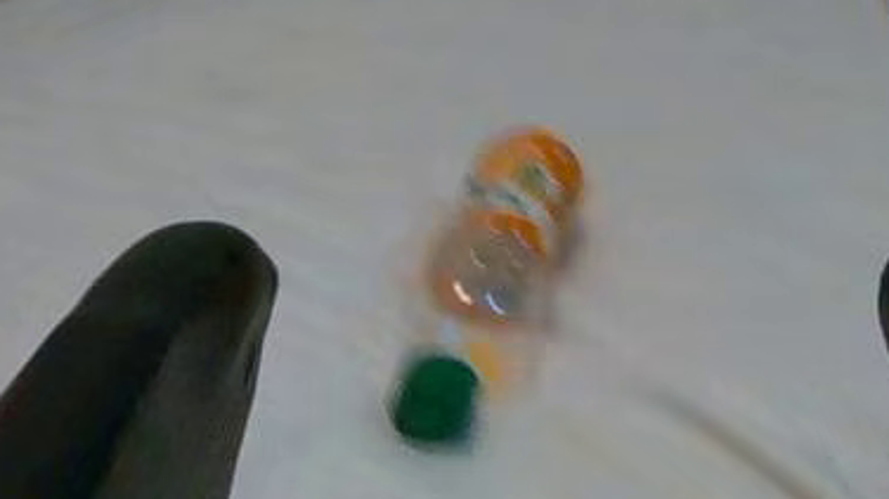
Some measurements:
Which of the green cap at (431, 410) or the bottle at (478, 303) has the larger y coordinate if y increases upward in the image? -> The bottle
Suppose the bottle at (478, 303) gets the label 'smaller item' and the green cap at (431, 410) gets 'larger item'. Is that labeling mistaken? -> Yes
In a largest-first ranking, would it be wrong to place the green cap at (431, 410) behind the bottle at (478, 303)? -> No
